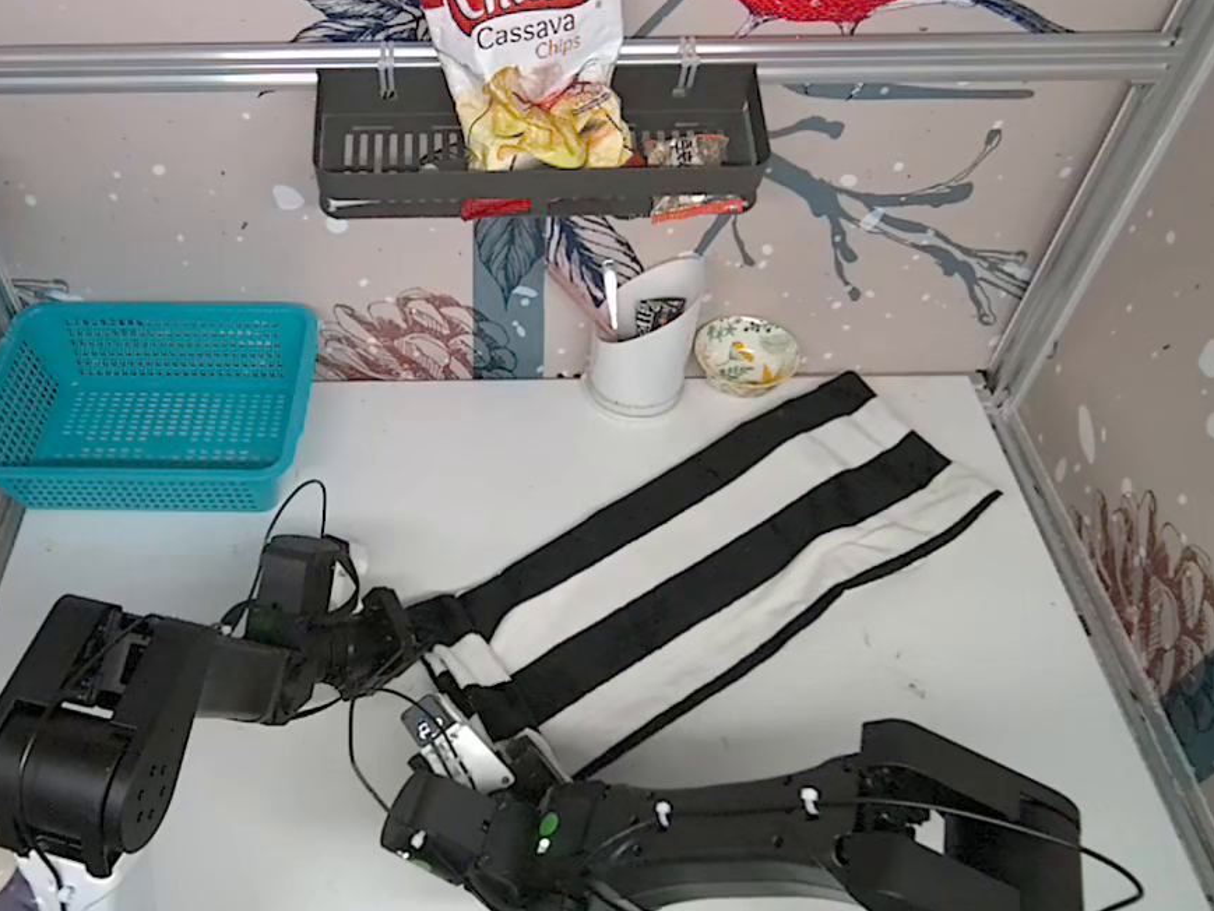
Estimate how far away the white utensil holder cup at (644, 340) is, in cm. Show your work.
Edges: (628, 418), (660, 261)
Physical size ~ 18.4 cm
Apparent size = sqrt((660 - 628)**2 + (418 - 261)**2) = 160 px
Focal length ~ 1020 px
Depth = focal length * physical size / apparent size = 1020 * 18.4 / 160 = 117.3 cm
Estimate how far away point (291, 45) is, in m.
0.969
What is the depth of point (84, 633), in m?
0.568
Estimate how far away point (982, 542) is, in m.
1.066
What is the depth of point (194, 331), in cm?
118.7
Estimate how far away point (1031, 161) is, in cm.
108.1
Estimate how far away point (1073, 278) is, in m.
1.124
